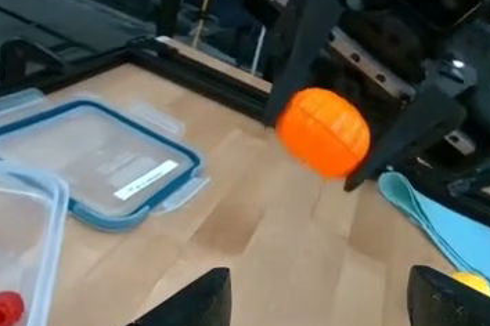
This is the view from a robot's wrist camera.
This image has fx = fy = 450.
How far away along the pointing direction is the orange toy pumpkin from the gripper fingertips? [meters] Round it.

Roughly 0.13 meters.

How far away along the pointing direction is the lid at pixel [123, 163] from the gripper fingertips? [meters] Round it.

Roughly 0.34 meters.

How far to the left or right of where the gripper is pointing is the lid at pixel [123, 163]? [meters] Round it.

Left: 0.16 meters.

What horizontal-and-vertical displacement aligns the gripper with the orange toy pumpkin? [meters] Round it.

Right: 0.02 meters; up: 0.02 meters.

